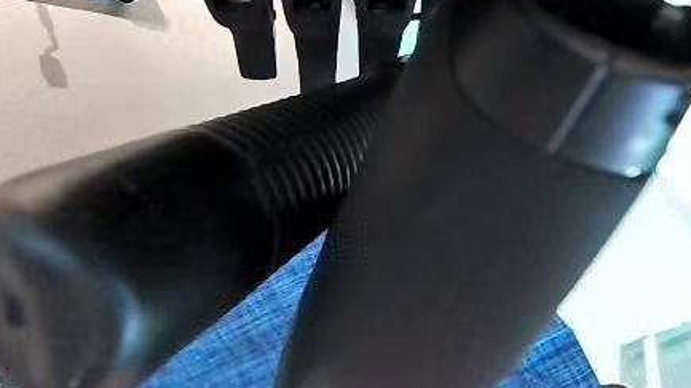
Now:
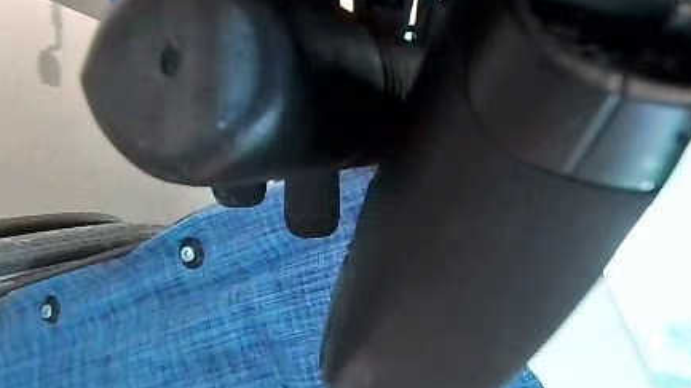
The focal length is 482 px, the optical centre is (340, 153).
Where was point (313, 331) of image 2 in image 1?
hidden
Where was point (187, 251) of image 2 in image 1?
moved
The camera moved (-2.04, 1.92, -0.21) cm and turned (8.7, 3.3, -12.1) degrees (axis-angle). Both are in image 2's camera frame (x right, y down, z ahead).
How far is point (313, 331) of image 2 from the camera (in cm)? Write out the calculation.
In image 1: hidden, so can't triangulate
Depth ≈ 22.4 cm
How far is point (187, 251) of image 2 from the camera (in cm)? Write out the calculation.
In image 1: it moved, so can't triangulate
Depth ≈ 25.6 cm
